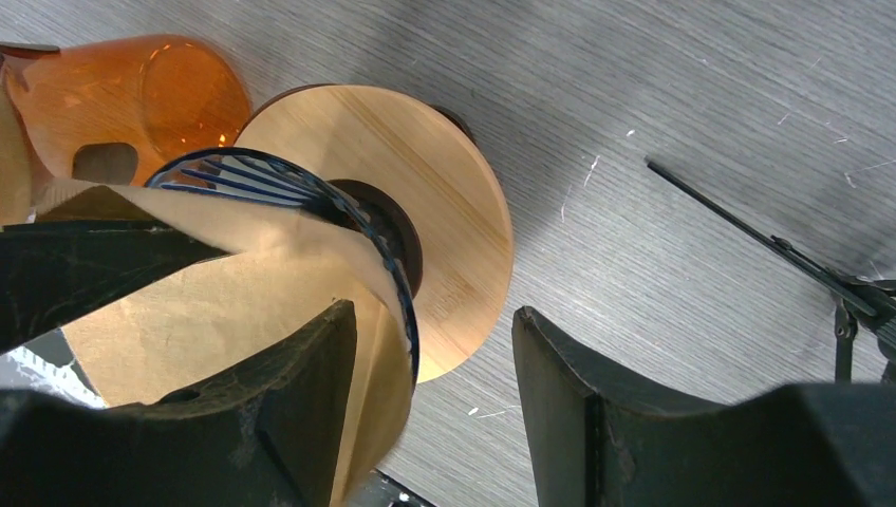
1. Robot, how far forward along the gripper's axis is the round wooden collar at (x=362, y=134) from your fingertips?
Still 5.1 cm.
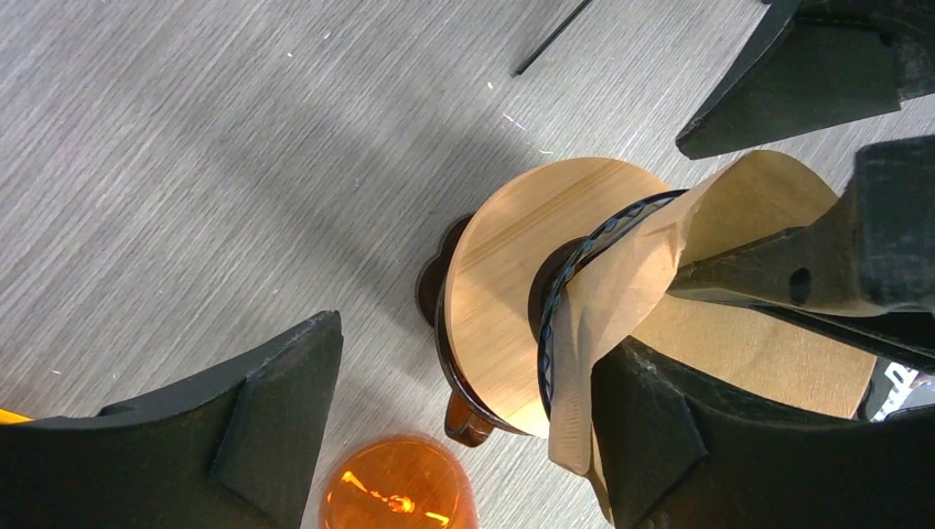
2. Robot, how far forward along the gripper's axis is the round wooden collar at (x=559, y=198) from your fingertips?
Still 6.0 cm.
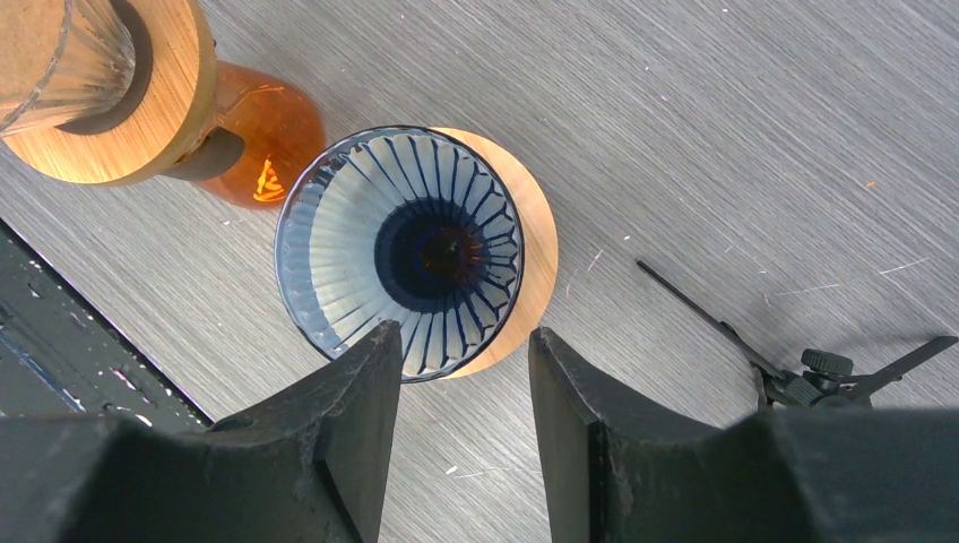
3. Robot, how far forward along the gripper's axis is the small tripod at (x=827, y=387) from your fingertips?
Still 3.1 cm.
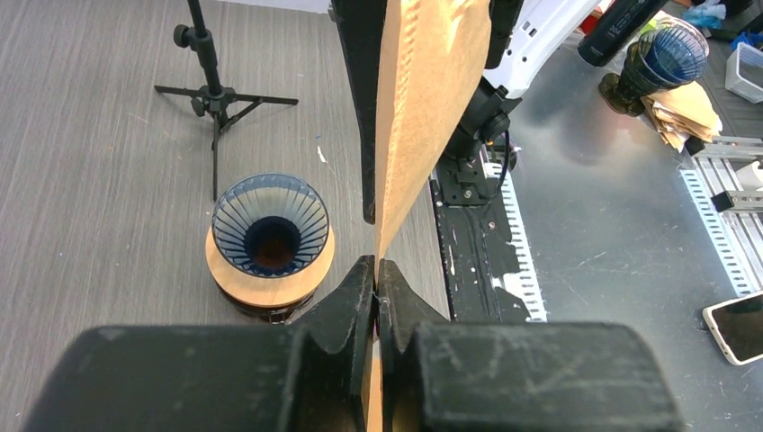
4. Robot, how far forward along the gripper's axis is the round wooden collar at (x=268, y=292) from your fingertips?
Still 9.3 cm.
